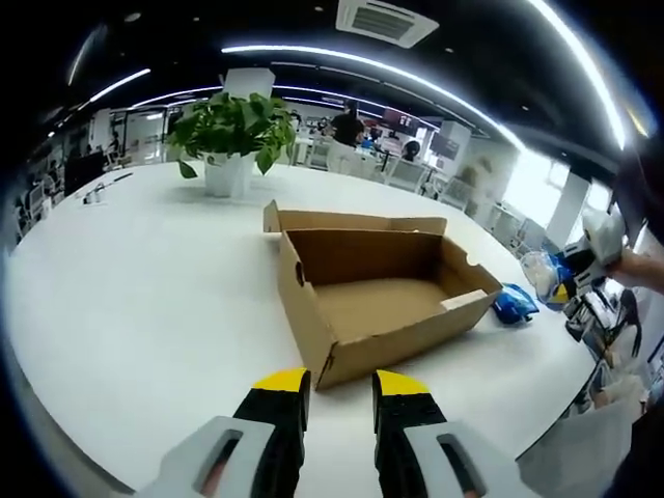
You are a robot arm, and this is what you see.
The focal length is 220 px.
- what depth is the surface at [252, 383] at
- About 17.5cm
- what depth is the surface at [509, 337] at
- About 31.1cm
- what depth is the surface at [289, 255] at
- About 21.7cm
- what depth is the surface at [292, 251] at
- About 21.0cm
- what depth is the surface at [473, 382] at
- About 22.2cm
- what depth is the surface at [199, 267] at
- About 28.1cm
